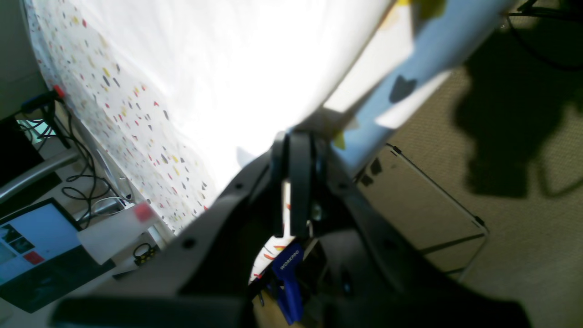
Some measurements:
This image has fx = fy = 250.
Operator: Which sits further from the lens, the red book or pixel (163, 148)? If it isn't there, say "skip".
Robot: skip
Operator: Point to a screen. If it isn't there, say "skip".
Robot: (37, 246)
